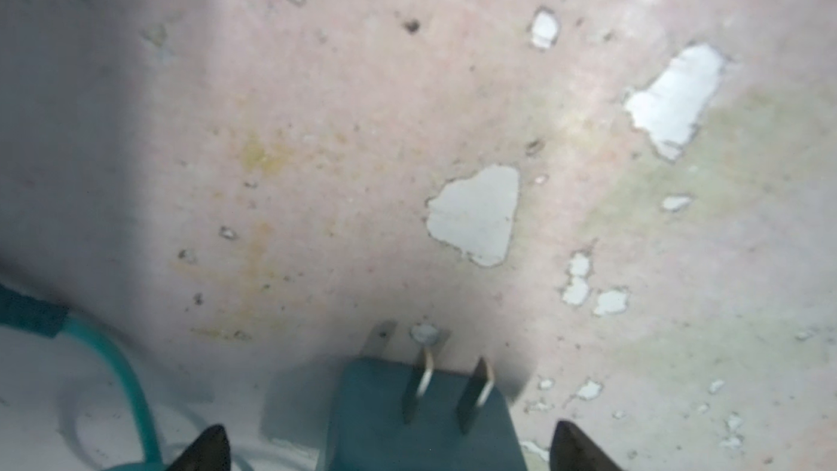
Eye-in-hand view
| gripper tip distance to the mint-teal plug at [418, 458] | 2.1 cm |
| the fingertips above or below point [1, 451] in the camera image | above |
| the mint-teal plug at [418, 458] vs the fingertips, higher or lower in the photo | lower |
